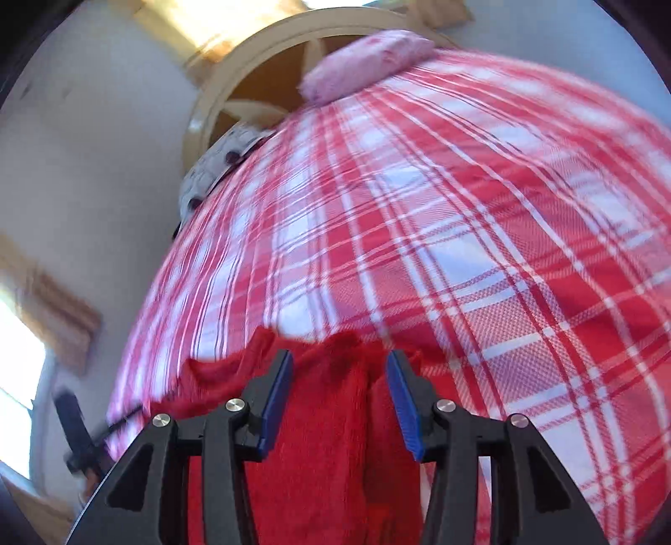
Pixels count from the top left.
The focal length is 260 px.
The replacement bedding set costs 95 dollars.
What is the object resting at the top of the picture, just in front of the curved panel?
It appears to be a pink pillow.
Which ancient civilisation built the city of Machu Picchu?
The Inca civilisation
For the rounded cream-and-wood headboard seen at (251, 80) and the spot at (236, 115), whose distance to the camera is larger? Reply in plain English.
The spot at (236, 115) is more distant.
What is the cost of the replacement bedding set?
95 dollars
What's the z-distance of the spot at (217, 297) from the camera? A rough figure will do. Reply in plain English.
It's about 380 millimetres away.
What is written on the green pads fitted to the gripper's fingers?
The pads on the gripper's fingers are blue rather than green, and no writing is visible on them.
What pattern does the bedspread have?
The bedspread has a plaid pattern of crossing stripes.
